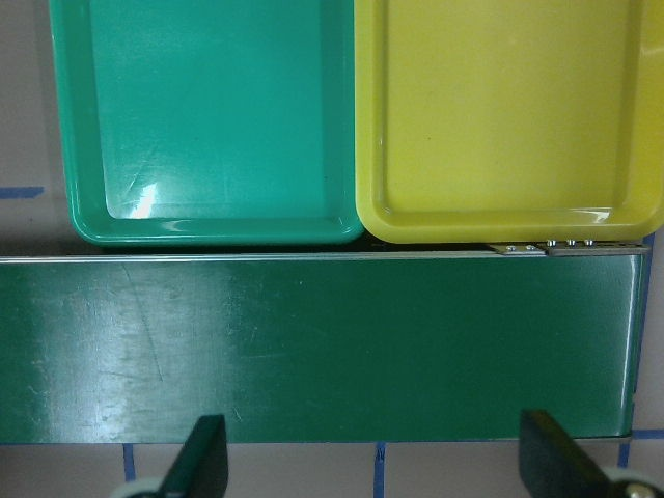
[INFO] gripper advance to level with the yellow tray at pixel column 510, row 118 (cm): 27
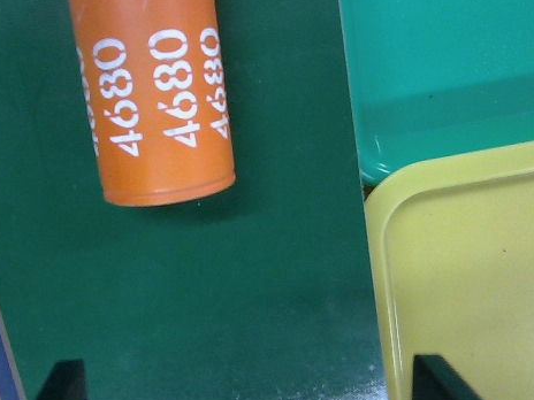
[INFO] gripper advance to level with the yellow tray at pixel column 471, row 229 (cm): 13
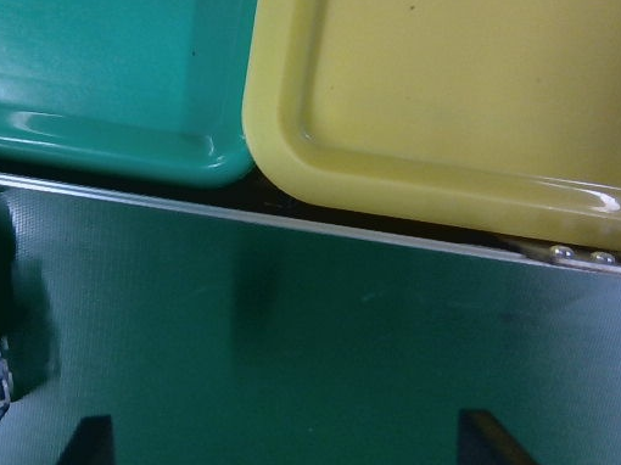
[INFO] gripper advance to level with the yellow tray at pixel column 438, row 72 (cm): 10
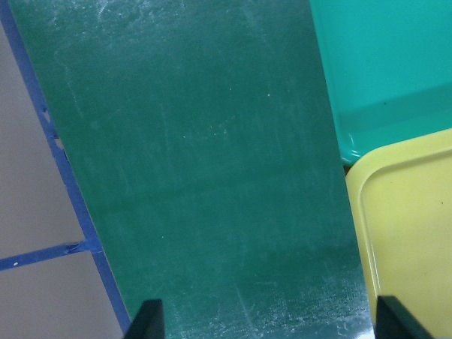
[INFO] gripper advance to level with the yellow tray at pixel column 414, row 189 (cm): 12
